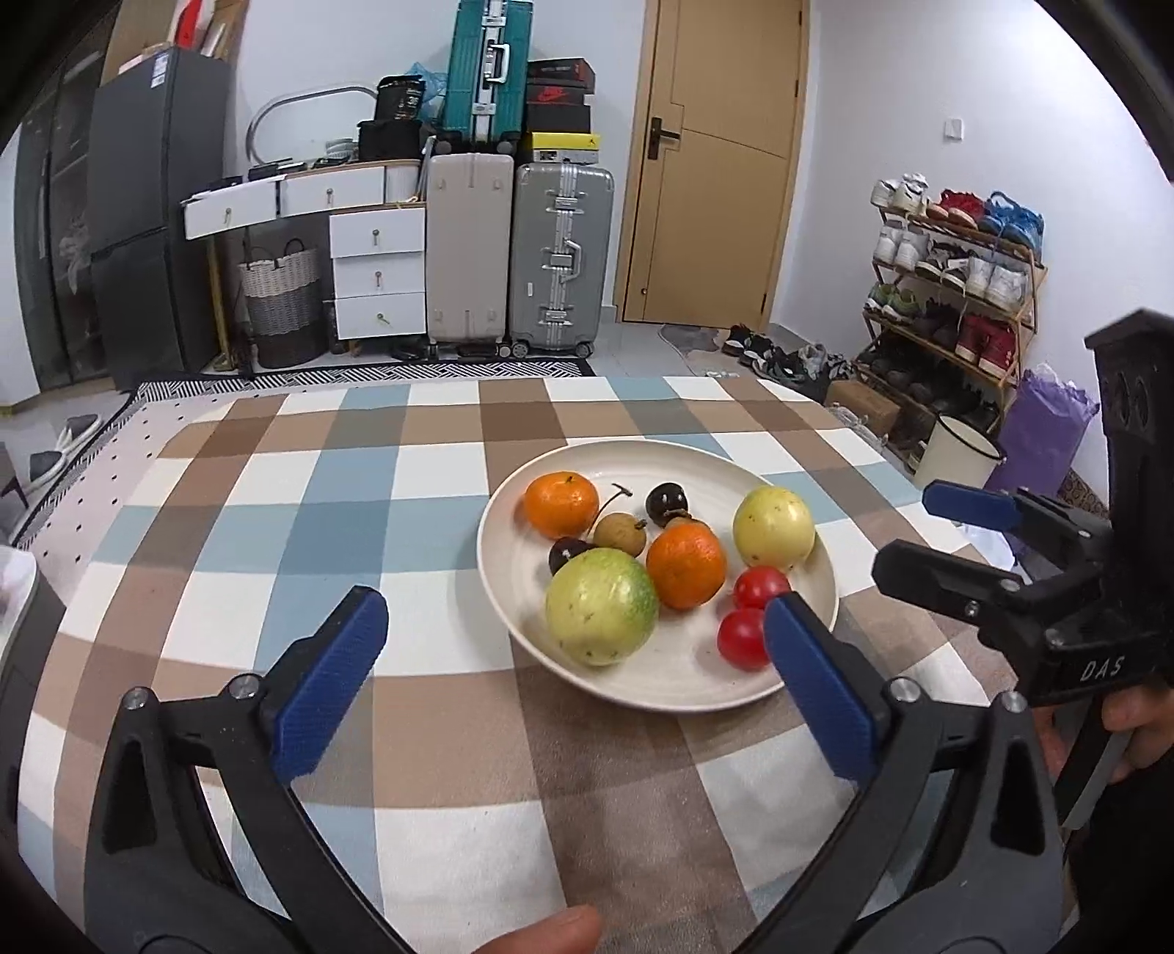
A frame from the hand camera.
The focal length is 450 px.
Does the green-yellow round fruit at (601, 601) measure wider than 3 inches?
No.
Where the cream plate at (679, 671) currently is, that's where the green-yellow round fruit at (601, 601) should go; what's the move in the camera's left/right, up/down and forward/back directions? (Unit: inches) Use signs: + is right and up and forward.
(+1.8, -2.0, +1.0)
How far should the small brown fruit at (617, 531) move left/right, up/down and forward/back, in the camera's frame, to reach where the green-yellow round fruit at (601, 601) is? (Unit: inches) Positive means right and up and forward.
(-0.6, -0.8, -2.9)
